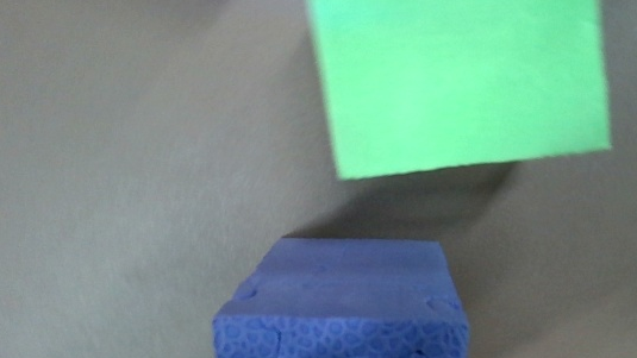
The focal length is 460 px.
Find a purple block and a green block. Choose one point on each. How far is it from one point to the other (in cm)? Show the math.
Purple block: at (341, 341), depth ≈ 10.2 cm
Green block: at (457, 38), depth ≈ 9.6 cm
Offset in the image plane ≈ 7.0 cm
Depth offset = 10.2 - 9.6 = 0.6 cm
Straight-line distance = √(offset in the image plane² + depth offset²) = √(7.0² + 0.6²) = 7.0 cm
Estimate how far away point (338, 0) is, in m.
0.095
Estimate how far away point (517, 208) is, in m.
0.163
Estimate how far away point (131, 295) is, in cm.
17.5
